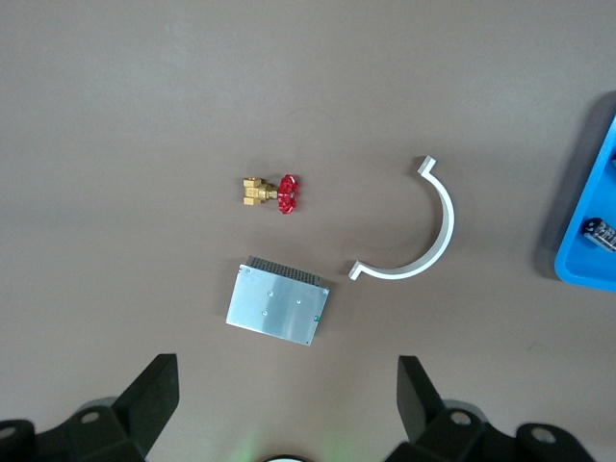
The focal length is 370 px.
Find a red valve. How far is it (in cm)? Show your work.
Pixel: (290, 185)
Edge pixels: (288, 174), (288, 213)
Apparent size = 213 - 174 = 39 px
Physical size: about 5.0 cm
Depth = focal length * physical size / apparent size = 370 * 5.0 / 39 = 47.4 cm
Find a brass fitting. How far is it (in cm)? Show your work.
Pixel: (260, 192)
Edge pixels: (244, 191), (276, 191)
Apparent size = 276 - 244 = 32 px
Physical size: about 4.3 cm
Depth = focal length * physical size / apparent size = 370 * 4.3 / 32 = 49.7 cm
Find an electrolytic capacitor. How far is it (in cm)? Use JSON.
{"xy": [595, 230], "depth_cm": 50.0}
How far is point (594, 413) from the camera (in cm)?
62.2
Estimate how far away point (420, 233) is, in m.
0.536
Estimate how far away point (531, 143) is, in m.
0.495
